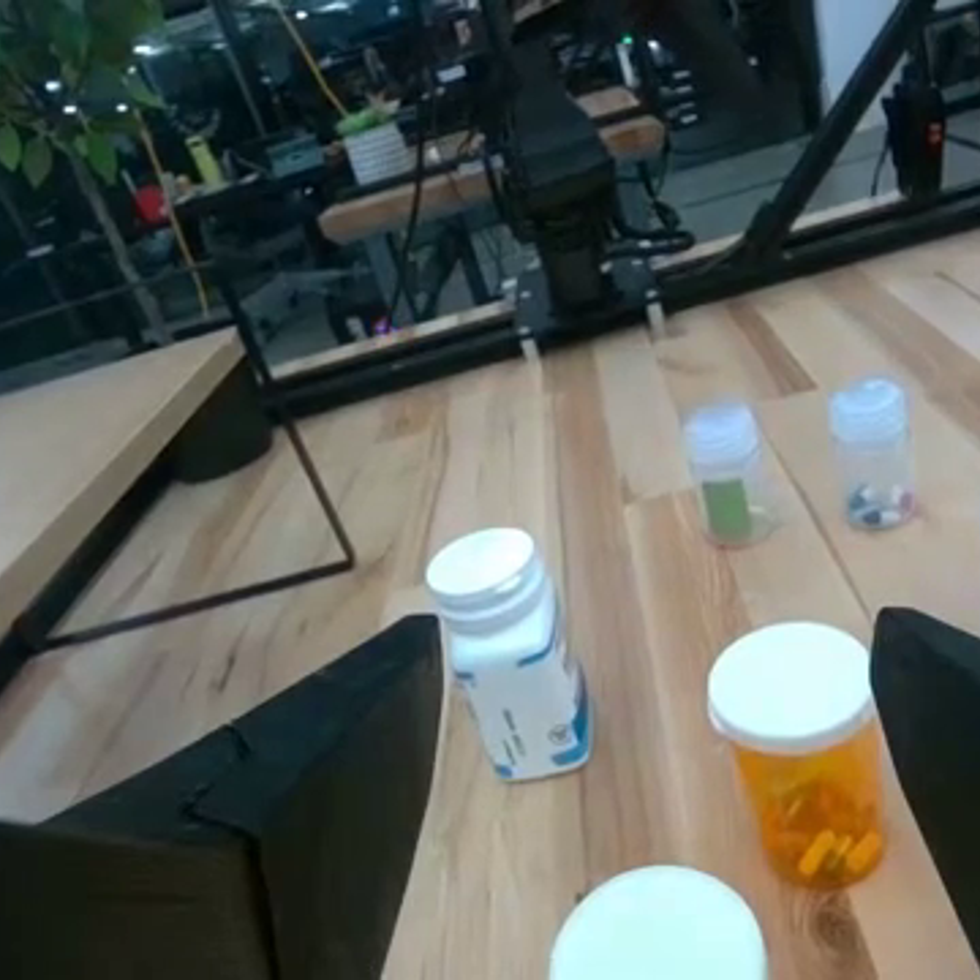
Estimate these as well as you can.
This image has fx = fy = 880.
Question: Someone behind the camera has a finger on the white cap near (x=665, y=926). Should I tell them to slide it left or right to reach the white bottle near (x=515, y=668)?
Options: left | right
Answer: left

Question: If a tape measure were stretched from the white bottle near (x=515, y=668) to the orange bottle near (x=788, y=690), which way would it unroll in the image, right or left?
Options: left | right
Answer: right

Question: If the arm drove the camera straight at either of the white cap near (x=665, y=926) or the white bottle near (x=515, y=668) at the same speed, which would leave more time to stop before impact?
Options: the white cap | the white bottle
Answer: the white bottle

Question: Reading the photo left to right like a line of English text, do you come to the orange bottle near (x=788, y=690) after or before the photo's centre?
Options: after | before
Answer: after

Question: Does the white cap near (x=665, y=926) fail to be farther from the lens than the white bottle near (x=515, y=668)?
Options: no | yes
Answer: yes

